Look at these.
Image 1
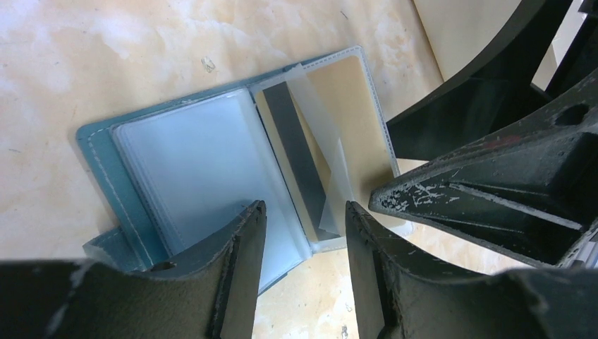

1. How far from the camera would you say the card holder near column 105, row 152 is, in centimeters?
12.1
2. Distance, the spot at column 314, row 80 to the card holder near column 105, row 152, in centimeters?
10.1
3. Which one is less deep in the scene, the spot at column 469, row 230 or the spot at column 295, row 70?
spot at column 469, row 230
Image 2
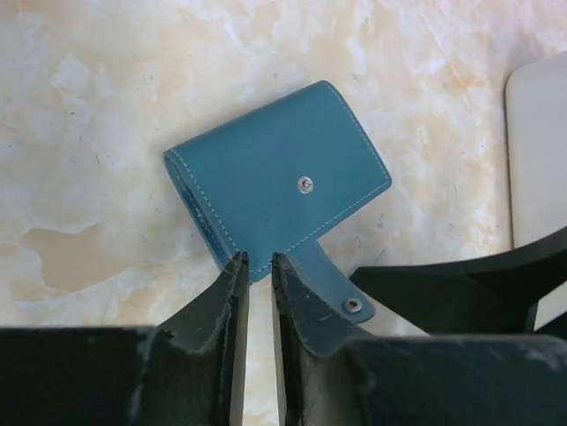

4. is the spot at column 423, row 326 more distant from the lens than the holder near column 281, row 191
Yes.
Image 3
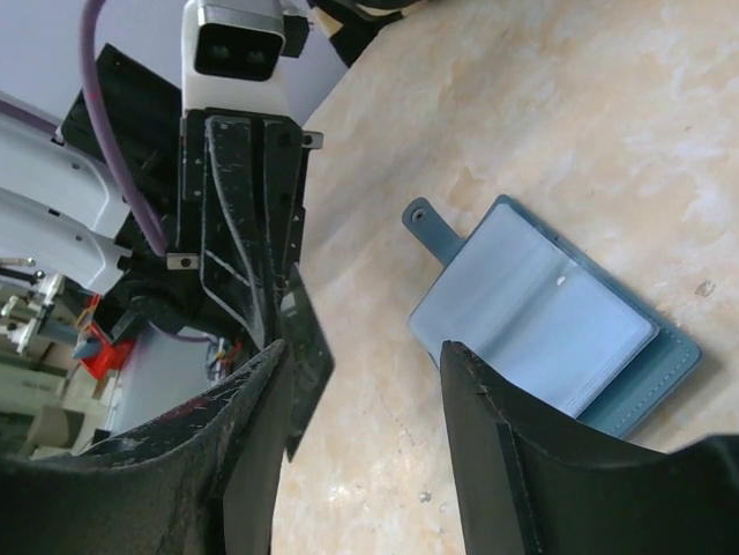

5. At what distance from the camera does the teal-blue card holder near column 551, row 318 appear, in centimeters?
23.9
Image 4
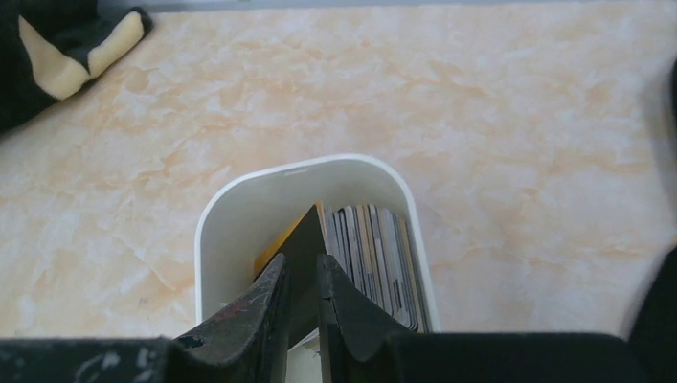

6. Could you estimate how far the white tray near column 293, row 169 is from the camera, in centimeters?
20.1
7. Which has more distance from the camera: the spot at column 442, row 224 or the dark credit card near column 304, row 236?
spot at column 442, row 224
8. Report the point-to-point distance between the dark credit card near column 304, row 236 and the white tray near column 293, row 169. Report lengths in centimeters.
3.3
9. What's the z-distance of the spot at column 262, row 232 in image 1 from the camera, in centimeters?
13.6
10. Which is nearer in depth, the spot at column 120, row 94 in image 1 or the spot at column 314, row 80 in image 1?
spot at column 120, row 94 in image 1
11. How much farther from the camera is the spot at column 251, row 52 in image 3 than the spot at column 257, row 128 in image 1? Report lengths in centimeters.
10.5
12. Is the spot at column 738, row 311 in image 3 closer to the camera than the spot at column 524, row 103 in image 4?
Yes.
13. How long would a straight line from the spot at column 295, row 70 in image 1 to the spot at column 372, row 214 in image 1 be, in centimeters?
8.4
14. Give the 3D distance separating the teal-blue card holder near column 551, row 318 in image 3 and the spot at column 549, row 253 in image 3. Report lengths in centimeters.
3.7
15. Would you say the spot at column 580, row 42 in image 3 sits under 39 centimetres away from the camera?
Yes.
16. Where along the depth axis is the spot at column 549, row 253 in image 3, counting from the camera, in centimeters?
25.6
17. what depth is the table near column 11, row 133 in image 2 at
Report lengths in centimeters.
14.8
